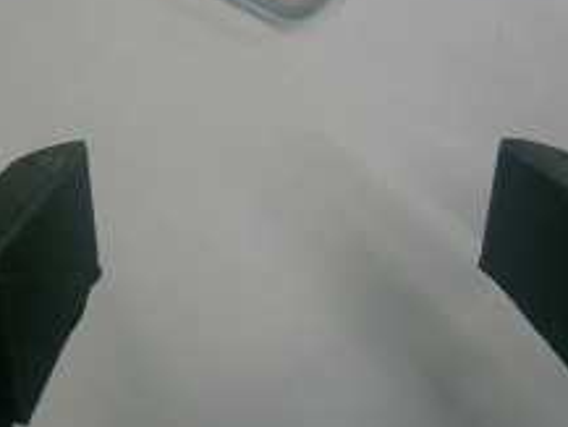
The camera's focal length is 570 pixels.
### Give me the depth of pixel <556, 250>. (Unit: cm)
8.9cm

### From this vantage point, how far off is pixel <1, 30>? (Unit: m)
0.244m

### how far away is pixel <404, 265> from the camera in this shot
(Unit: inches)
6.1in

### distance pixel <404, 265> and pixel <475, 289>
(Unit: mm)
19mm

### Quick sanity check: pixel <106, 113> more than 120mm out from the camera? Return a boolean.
true

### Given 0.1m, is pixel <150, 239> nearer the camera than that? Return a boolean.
false

